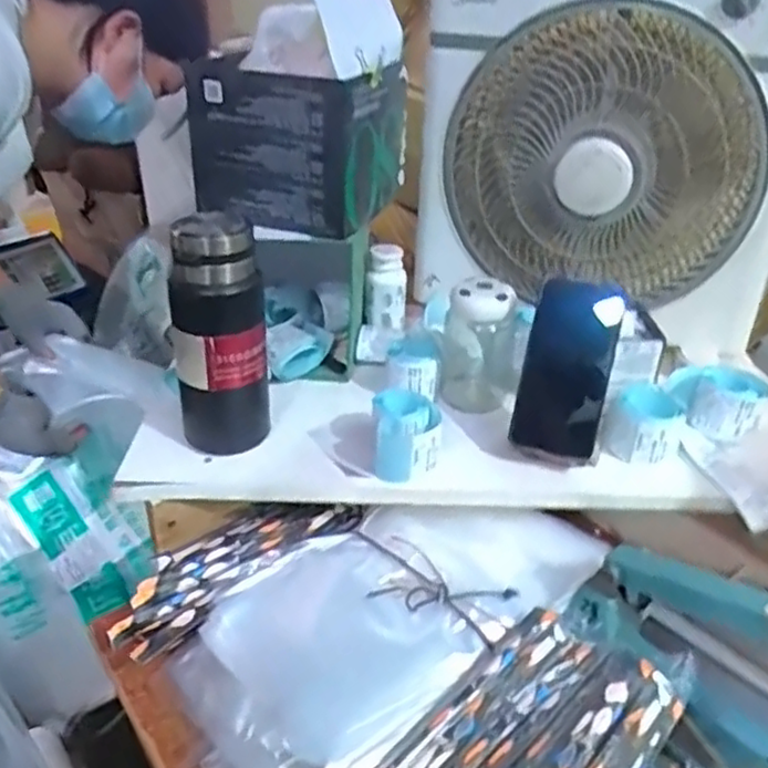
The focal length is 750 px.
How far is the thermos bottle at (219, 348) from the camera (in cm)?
68.1
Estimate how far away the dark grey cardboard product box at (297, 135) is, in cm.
79.3
